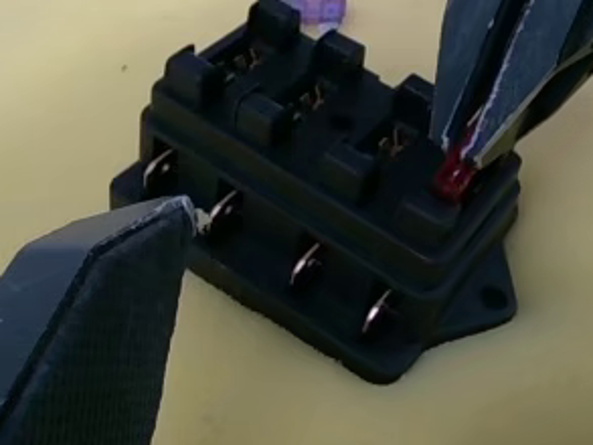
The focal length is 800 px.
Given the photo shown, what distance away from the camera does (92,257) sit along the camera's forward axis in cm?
7.7

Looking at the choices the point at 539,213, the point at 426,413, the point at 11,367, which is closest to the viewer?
the point at 11,367

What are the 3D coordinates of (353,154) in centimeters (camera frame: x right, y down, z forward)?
(0.9, -1.1, 13.1)

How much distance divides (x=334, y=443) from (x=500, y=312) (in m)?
0.036

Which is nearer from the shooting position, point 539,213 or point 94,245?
point 94,245

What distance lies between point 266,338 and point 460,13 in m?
0.064

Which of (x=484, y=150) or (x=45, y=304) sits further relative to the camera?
(x=484, y=150)

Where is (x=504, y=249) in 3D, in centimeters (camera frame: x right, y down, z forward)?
(3.9, 0.5, 14.7)

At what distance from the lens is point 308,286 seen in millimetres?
140

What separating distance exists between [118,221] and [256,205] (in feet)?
0.179

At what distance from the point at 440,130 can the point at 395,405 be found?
0.044 m

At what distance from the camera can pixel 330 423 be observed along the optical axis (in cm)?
12.4

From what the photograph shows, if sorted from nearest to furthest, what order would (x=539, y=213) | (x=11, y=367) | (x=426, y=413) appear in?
(x=11, y=367), (x=426, y=413), (x=539, y=213)

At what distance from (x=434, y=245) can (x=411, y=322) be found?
1.4cm

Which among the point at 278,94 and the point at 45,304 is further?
the point at 278,94

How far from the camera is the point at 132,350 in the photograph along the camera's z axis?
0.275ft

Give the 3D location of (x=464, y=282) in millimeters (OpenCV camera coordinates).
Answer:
(29, 10, 136)

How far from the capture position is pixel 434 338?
133 mm

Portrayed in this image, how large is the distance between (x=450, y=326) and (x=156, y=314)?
5.8 cm

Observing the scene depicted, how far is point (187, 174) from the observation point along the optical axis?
0.502ft

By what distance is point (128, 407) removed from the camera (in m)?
0.083

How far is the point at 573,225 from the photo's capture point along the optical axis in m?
0.149

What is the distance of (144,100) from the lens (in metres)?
0.208
